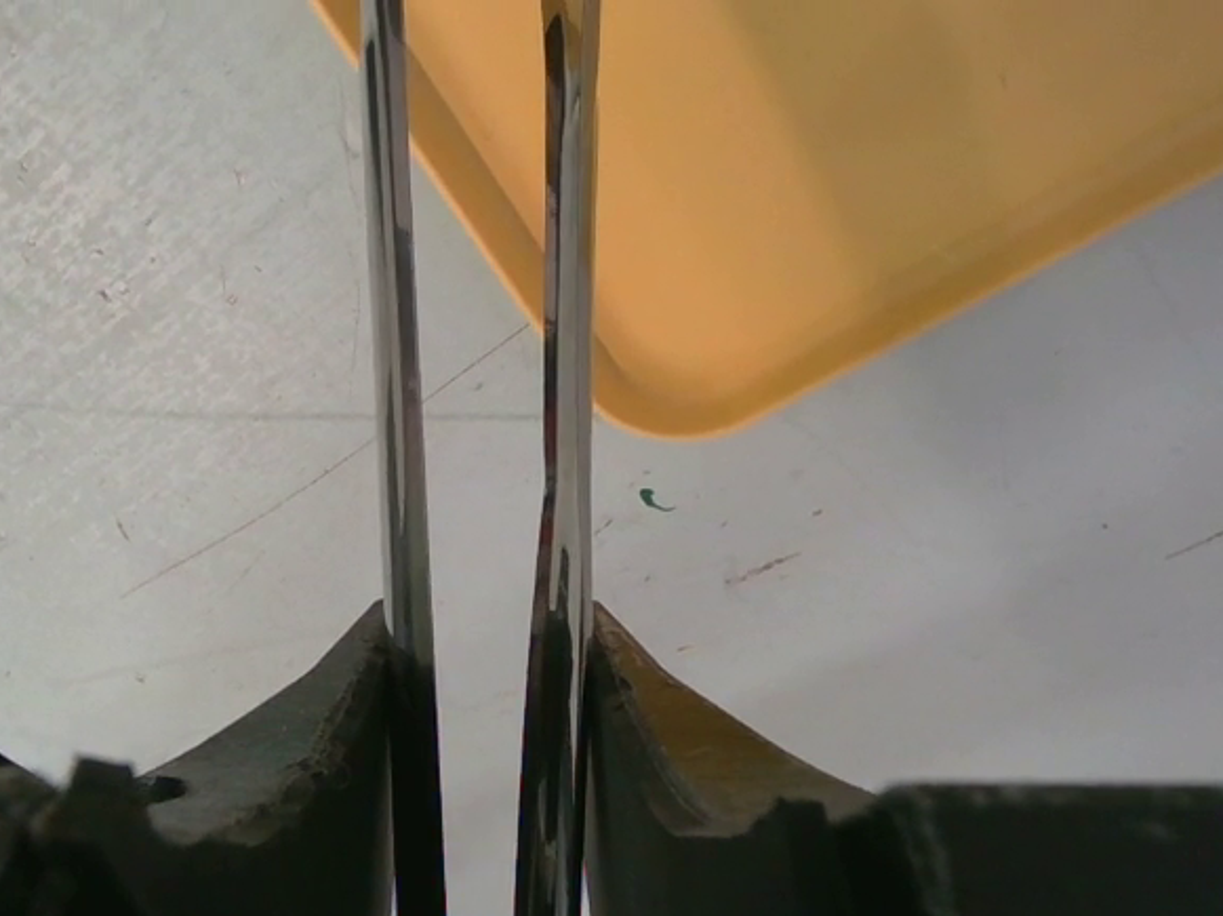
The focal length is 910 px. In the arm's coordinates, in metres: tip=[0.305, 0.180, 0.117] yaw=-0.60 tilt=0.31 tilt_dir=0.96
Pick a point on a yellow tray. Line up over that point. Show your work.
Yellow tray: pixel (870, 152)
Where the gripper would land: (487, 346)
Gap right in the picture ≈ 0.092 m
Gap up in the picture ≈ 0.050 m
Picture right, in the arm's axes = (cos(yaw), sin(yaw)) = (cos(-0.60), sin(-0.60)) = (0.825, -0.565)
Picture up, in the arm's axes = (-sin(yaw), cos(yaw)) = (0.565, 0.825)
Move = gap right * picture right + gap up * picture up = 0.092 * (0.825, -0.565) + 0.050 * (0.565, 0.825) = (0.104, -0.011) m
New position = tip + move = (0.305, 0.180) + (0.104, -0.011) = (0.409, 0.169) m
Length of the move = sqrt(0.104^2 + (-0.011)^2) = 0.105 m
Lined up already (within 0.02 m)? 0.105 >= 0.02, so no
